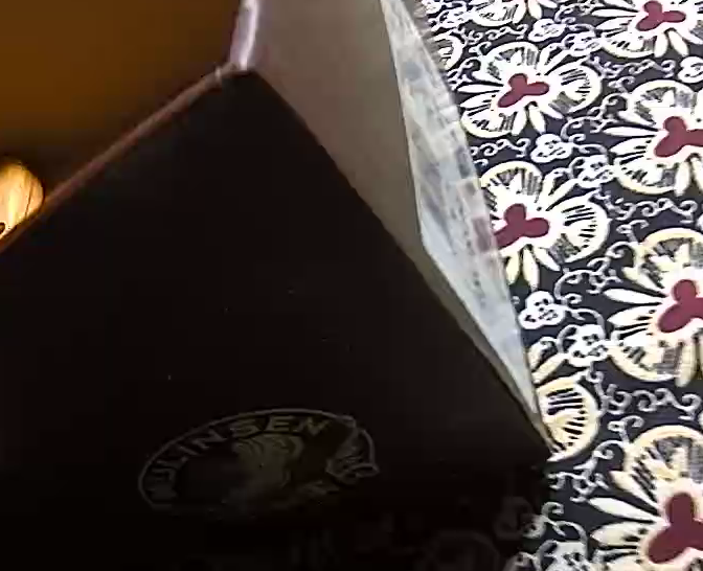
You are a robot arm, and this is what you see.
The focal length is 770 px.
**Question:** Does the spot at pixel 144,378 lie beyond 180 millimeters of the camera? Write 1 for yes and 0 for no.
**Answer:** 0

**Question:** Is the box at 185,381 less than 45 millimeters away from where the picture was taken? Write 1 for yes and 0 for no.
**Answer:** 0

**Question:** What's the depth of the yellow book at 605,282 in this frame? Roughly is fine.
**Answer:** No yellow book in view, so I can't say.

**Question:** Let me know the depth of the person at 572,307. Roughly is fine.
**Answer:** No person in view, so I can't say.

